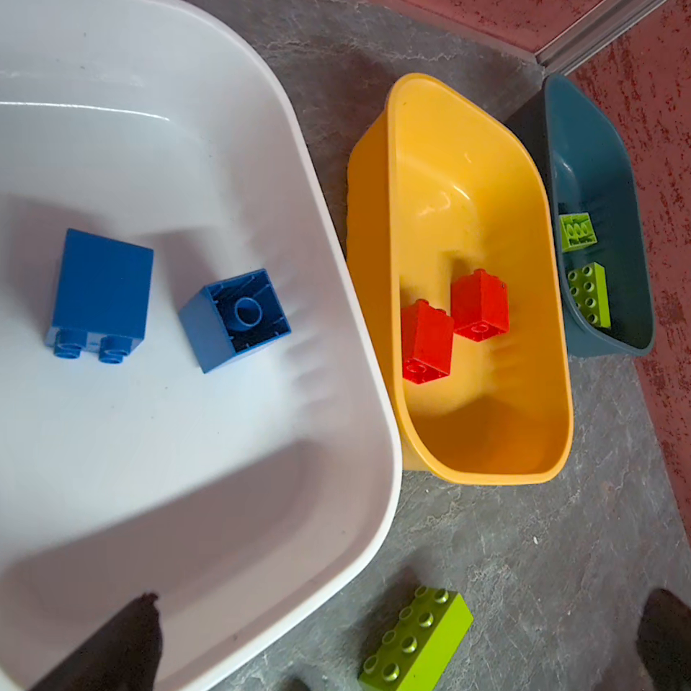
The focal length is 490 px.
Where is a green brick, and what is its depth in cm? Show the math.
Pixel: (403, 671)
Endpoints: (387, 632), (446, 667)
Apparent size = sqrt((446 - 387)**2 + (667 - 632)**2) = 69 px
Real size ~ 3.6 cm
Distance from the camera = focal length * real size / apparent size = 490 * 3.6 / 69 = 25.6 cm
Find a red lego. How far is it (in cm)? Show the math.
Pixel: (475, 293)
Endpoints: (476, 269), (482, 340)
Apparent size = sqrt((482 - 476)**2 + (340 - 269)**2) = 71 px
Real size ~ 5.1 cm
Distance from the camera = focal length * real size / apparent size = 490 * 5.1 / 71 = 35.2 cm
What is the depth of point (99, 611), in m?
0.196
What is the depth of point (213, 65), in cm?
23.2
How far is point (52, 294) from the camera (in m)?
0.210
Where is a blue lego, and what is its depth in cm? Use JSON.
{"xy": [106, 269], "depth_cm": 19.7}
